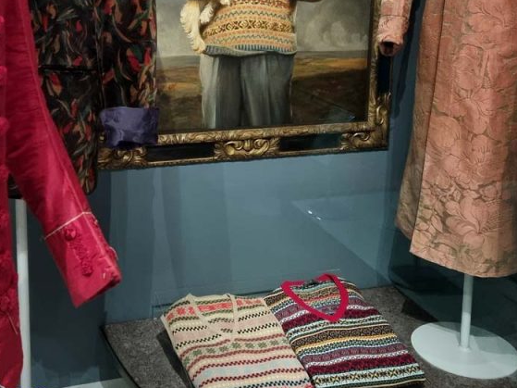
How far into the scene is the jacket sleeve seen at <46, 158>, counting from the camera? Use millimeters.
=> 1366 mm.
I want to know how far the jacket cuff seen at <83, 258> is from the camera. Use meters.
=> 1.358 m.
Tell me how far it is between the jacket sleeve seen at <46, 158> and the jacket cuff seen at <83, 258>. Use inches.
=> 6.0 in.
